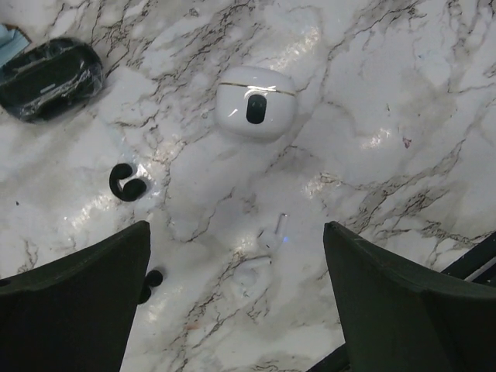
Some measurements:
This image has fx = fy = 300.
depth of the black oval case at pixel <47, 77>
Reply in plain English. The black oval case at pixel <47, 77> sits about 18.1 cm away.
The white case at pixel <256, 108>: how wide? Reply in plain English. That'd be about 5.3 cm.
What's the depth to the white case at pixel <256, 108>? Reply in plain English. Depth: 19.6 cm.
